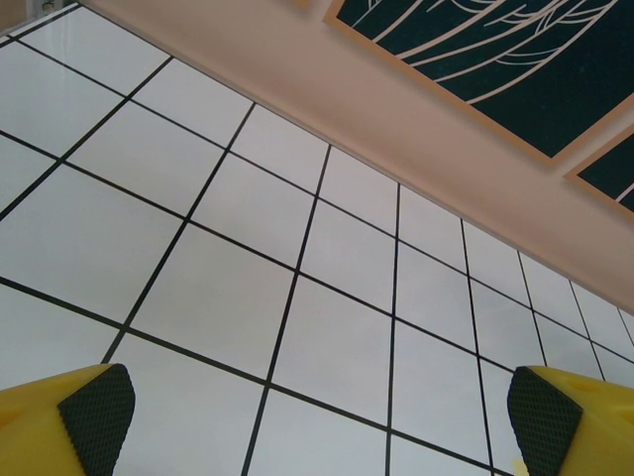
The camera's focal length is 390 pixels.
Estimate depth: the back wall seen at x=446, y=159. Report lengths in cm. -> 50.3 cm
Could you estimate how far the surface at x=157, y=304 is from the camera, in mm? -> 261 mm
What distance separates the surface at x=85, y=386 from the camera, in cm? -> 7.8 cm
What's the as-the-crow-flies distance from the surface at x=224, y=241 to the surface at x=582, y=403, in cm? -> 27.8 cm
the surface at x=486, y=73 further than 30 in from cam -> no
